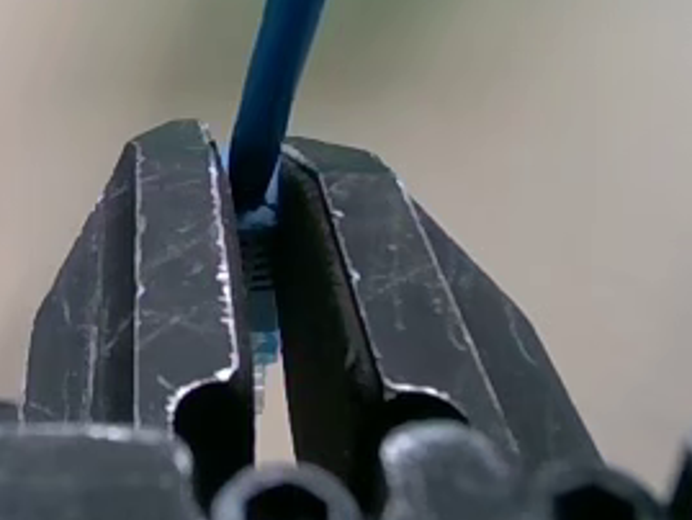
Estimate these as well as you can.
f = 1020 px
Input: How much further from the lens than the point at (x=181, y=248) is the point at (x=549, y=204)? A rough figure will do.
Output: 13 cm.
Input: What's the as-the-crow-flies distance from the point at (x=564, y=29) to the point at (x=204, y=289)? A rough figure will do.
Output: Around 16 cm, point to point.
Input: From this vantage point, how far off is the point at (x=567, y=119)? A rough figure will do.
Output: Approximately 21 cm.
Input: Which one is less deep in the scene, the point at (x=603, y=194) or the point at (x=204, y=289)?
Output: The nearer one is the point at (x=204, y=289).
